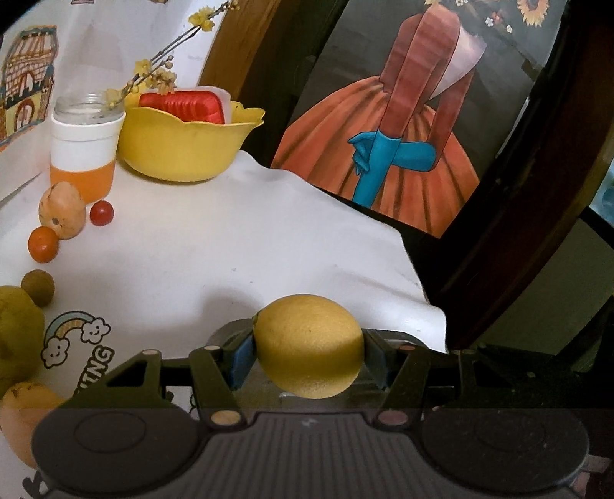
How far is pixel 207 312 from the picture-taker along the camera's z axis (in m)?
0.21

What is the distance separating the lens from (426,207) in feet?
2.67

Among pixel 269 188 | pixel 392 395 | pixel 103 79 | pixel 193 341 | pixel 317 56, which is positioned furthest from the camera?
pixel 317 56

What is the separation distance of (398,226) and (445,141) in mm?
304

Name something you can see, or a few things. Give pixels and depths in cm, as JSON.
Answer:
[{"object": "round yellow lemon", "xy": [309, 345], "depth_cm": 13.0}, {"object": "rainbow-and-cloud cartoon", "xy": [69, 325], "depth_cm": 14.1}, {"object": "white cloth", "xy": [238, 238], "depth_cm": 29.8}, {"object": "yellow plastic bowl", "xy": [184, 147], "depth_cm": 27.0}, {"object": "white-and-orange jar", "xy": [82, 153], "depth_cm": 18.5}]

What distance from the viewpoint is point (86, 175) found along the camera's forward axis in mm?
202

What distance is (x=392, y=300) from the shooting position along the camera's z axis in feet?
1.04

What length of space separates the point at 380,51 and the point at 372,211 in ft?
1.51

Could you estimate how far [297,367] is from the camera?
0.13 metres

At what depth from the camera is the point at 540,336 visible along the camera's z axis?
0.54 m

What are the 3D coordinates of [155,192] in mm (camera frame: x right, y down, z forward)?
(-183, -88, 296)

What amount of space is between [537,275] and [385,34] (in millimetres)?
742

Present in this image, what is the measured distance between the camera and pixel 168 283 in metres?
0.21

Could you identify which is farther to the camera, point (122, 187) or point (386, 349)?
point (122, 187)

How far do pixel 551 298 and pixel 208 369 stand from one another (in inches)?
31.64

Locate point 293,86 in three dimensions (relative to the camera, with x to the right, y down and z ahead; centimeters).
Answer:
(-3.8, -43.1, 58.5)

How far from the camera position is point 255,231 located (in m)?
0.32

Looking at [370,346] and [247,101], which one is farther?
[247,101]
